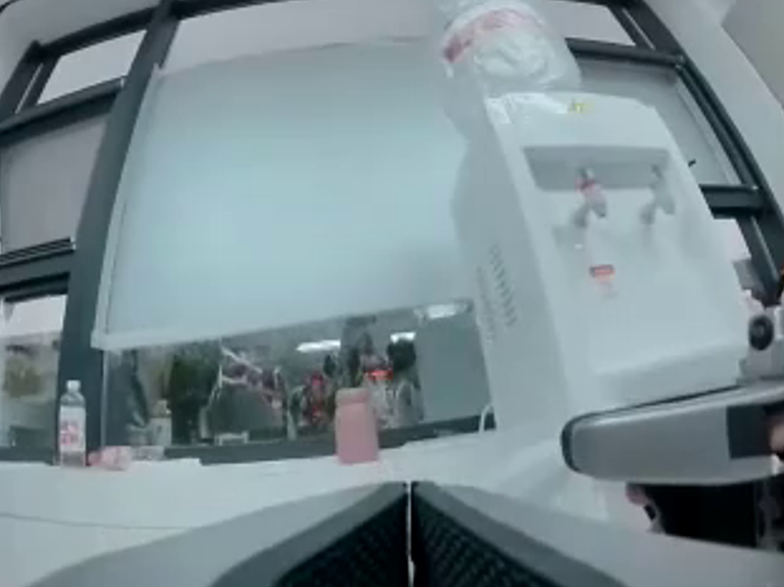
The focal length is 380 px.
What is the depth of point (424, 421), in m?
1.017
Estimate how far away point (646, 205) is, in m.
0.463
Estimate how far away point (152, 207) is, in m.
1.190
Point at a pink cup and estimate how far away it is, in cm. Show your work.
Location: (359, 427)
Edge pixels: (351, 389), (359, 462)
Size in the image = sqrt((359 - 351)^2 + (462 - 389)^2) = 73 px
Actual size ≈ 13.4 cm
Distance = focal length * actual size / size in the image = 380 * 13.4 / 73 = 69.8 cm
